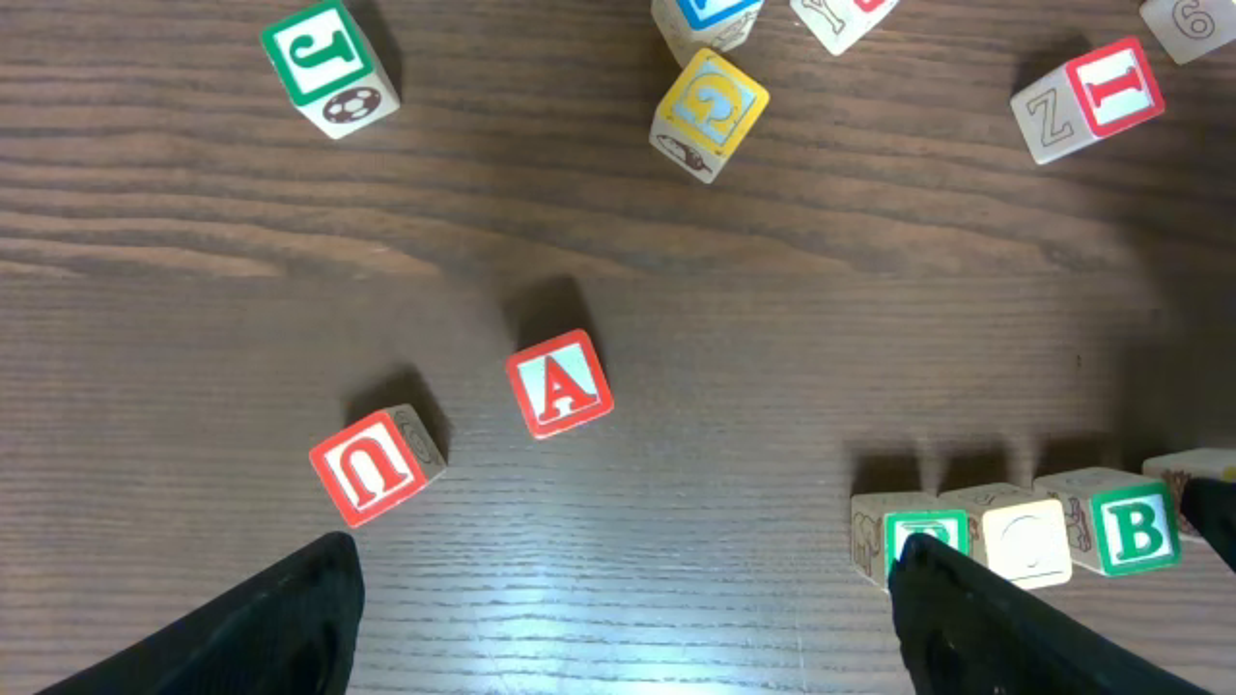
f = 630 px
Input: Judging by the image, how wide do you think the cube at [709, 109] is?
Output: Around 1.2 inches, I'd say.
